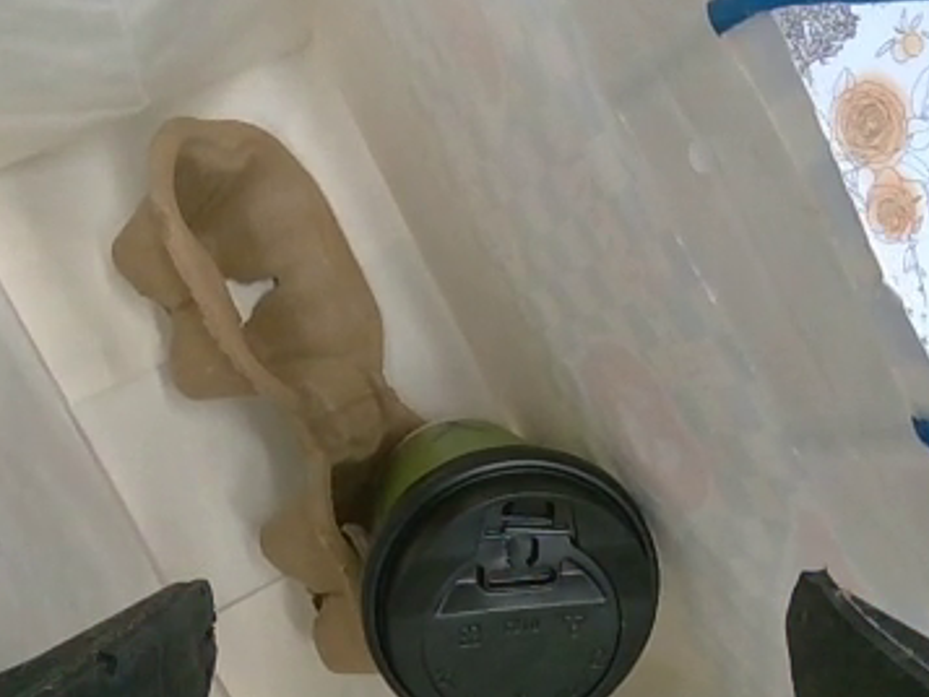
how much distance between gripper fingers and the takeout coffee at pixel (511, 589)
14 cm.

